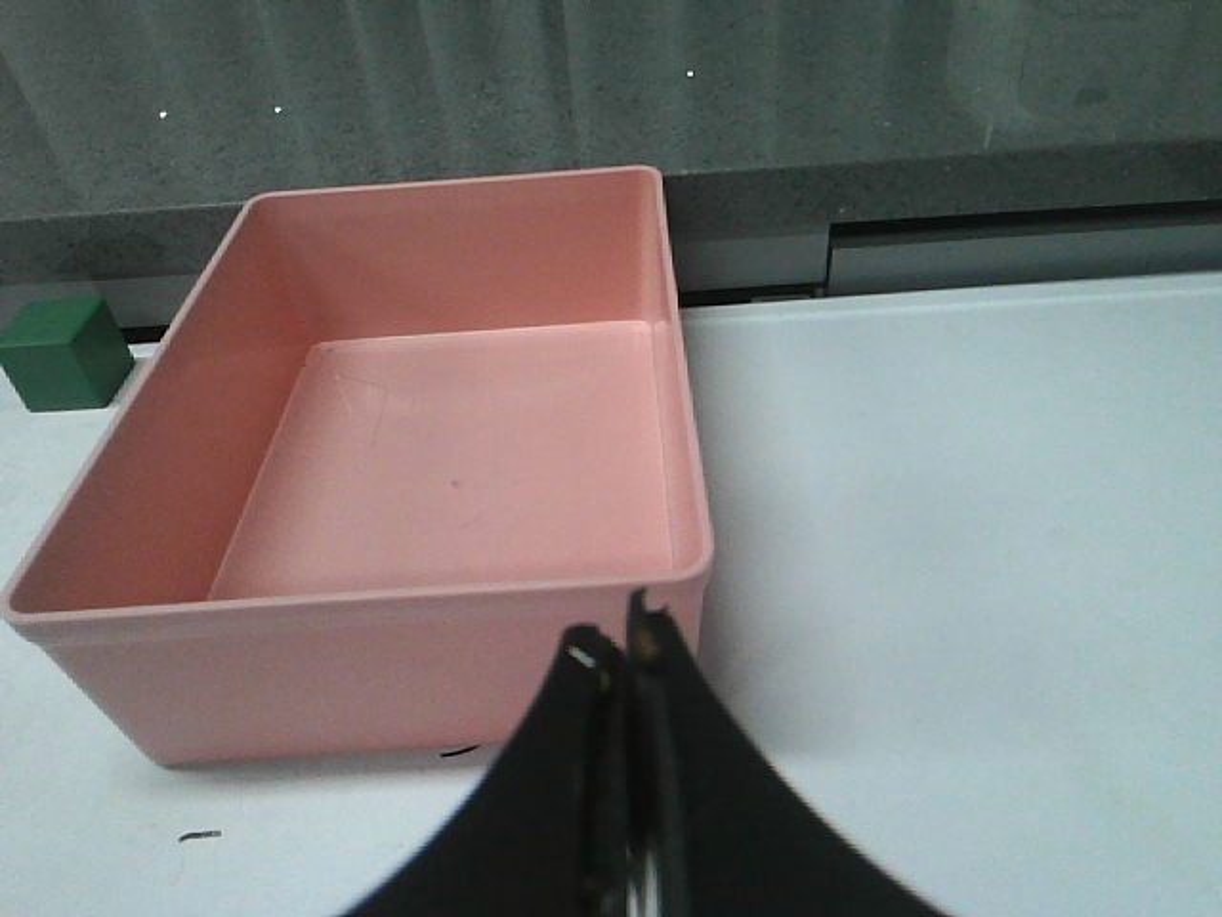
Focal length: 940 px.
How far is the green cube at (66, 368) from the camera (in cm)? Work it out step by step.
Physical span ≈ 6.3 cm
Edges: (61, 301), (70, 407)
Span in pixels = sqrt((70 - 61)^2 + (407 - 301)^2) = 106 px
Depth = focal length * physical span / span in pixels = 940 * 6.3 / 106 = 55.9 cm
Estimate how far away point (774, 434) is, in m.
0.505
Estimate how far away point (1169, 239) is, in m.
0.583
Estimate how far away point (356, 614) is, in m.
0.309
